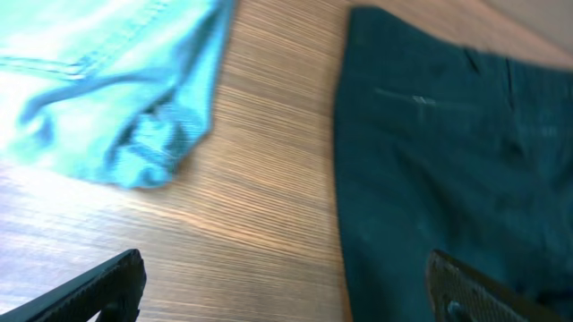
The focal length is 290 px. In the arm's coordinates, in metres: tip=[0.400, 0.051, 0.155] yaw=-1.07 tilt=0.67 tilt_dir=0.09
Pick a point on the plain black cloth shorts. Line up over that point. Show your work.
Plain black cloth shorts: at (454, 113)
Spot straight below the gripper: (227, 227)
Offset right in the picture ≈ 0.264 m
Offset up in the picture ≈ 0.130 m
Picture right, in the arm's axes = (cos(yaw), sin(yaw)) = (cos(-1.07), sin(-1.07)) = (0.480, -0.877)
Picture up, in the arm's axes = (-sin(yaw), cos(yaw)) = (0.877, 0.480)
Move = offset right * picture right + offset up * picture up = 0.264 * (0.480, -0.877) + 0.130 * (0.877, 0.480) = (0.241, -0.169) m
Target = tip + move = (0.400, 0.051) + (0.241, -0.169) = (0.641, -0.118) m
Length of the move = sqrt(0.241^2 + (-0.169)^2) = 0.294 m
Lined up before the move (within 0.02 m)? 0.294 >= 0.02, so no
